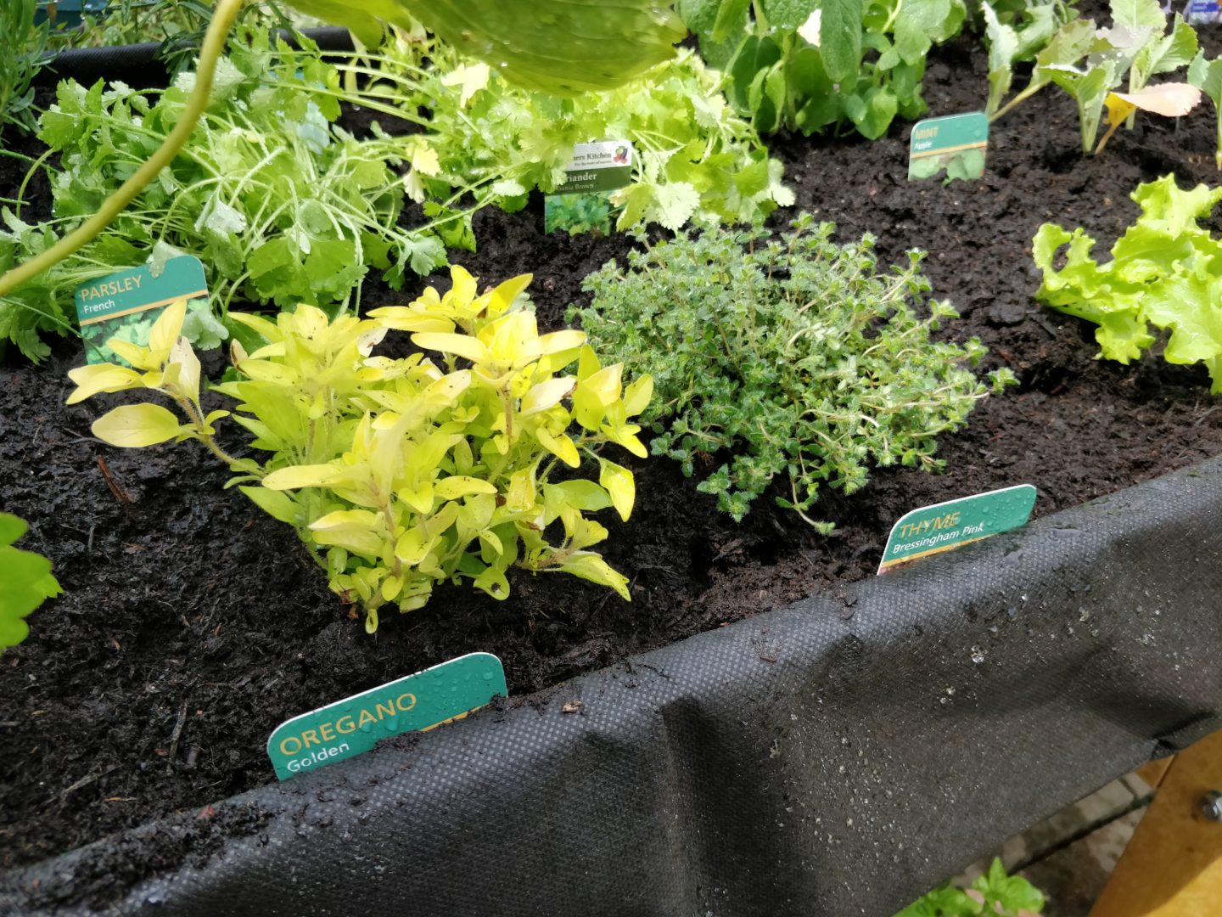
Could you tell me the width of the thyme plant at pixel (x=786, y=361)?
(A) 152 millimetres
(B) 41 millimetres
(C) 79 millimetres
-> (A)
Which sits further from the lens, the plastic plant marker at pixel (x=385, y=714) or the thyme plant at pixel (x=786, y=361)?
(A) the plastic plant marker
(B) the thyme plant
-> (B)
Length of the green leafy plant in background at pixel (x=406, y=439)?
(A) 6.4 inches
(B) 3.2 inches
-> (A)
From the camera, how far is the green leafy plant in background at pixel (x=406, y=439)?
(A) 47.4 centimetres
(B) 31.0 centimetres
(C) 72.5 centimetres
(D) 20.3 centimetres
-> (B)
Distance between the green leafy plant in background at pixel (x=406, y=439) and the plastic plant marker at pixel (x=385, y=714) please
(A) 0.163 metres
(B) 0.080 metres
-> (B)
